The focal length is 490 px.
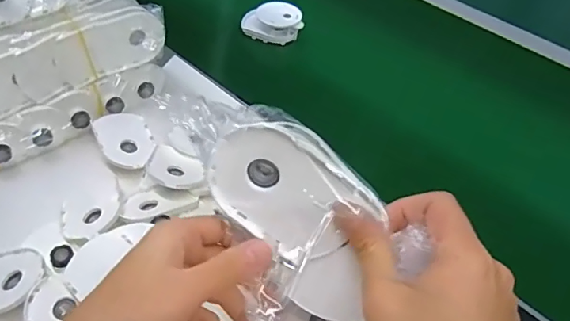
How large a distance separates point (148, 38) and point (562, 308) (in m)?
1.182

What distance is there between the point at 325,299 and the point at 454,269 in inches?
3.18

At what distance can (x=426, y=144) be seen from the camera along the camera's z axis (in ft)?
4.509

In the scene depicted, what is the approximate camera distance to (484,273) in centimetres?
21.8

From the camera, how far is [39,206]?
0.461 meters

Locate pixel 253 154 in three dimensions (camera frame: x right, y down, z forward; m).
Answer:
(-0.017, -0.003, 0.257)

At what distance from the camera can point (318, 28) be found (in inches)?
51.71

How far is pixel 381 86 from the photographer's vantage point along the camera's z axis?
1.355 m

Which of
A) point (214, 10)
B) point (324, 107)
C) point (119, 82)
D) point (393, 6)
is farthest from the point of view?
point (324, 107)

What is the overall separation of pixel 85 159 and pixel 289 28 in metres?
0.337

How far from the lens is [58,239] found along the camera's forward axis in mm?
432

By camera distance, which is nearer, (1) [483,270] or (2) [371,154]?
(1) [483,270]

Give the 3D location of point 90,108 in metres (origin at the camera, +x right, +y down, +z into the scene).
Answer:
(-0.211, -0.057, 0.511)

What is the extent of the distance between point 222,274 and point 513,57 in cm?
120.5

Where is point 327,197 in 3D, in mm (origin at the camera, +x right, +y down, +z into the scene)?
(22, 19, 255)

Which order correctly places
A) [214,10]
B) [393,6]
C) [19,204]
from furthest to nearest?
[393,6]
[214,10]
[19,204]

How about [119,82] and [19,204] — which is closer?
[19,204]

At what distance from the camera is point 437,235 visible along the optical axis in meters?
0.232

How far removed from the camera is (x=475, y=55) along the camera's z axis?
1.266 m

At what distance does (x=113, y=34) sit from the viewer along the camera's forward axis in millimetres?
482

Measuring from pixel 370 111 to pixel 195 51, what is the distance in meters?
0.523

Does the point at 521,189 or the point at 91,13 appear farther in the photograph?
the point at 521,189

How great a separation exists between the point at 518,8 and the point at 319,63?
1304mm
